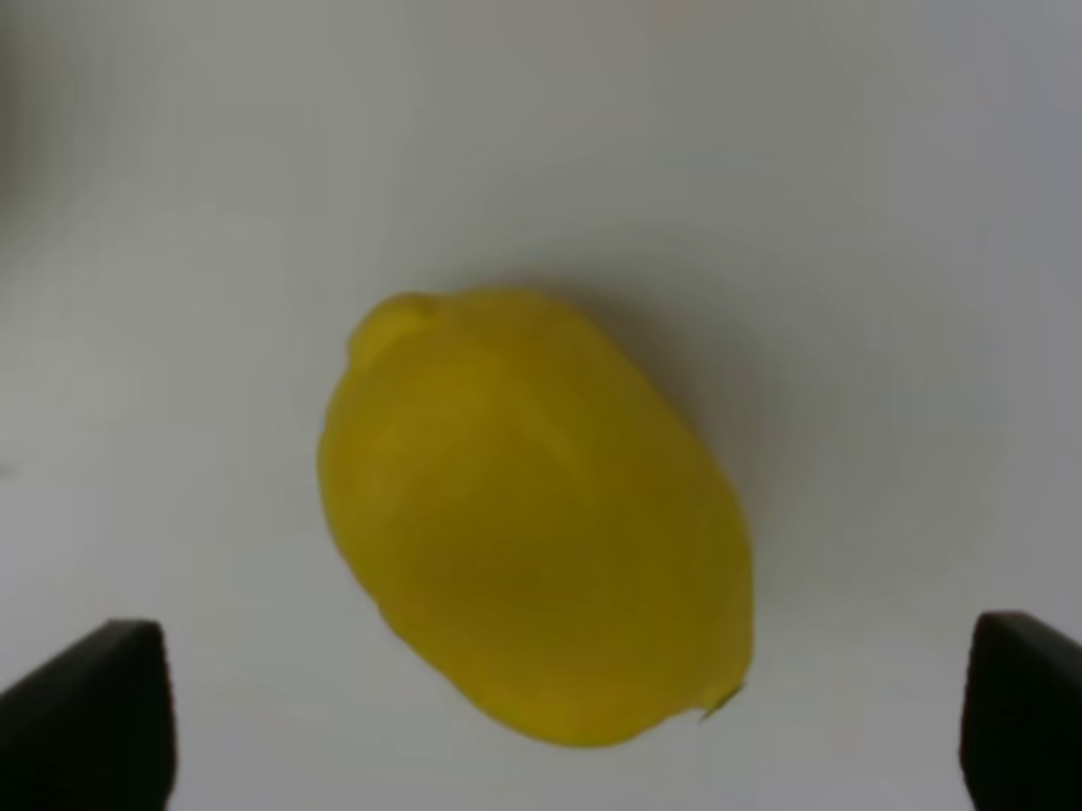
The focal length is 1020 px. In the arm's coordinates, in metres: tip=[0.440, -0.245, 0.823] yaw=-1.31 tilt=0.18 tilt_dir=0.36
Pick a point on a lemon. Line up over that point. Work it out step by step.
Lemon: pixel (533, 516)
Where the gripper would land: (572, 541)
Offset right in the image ≈ -0.006 m
Offset up in the image ≈ 0.004 m
Image right, in the arm's axes = (cos(yaw), sin(yaw)) = (cos(-1.31), sin(-1.31)) = (0.258, -0.966)
Image up, in the arm's axes = (-sin(yaw), cos(yaw)) = (0.966, 0.258)
Move = offset right × image right + offset up × image up = -0.006 × (0.258, -0.966) + 0.004 × (0.966, 0.258) = (0.002, 0.007) m
Target = tip + move = (0.440, -0.245) + (0.002, 0.007) = (0.442, -0.238) m
Length of the move = √(0.002² + 0.007²) = 0.007 m
Lined up already (within 0.02 m)? 0.007 < 0.02, so yes
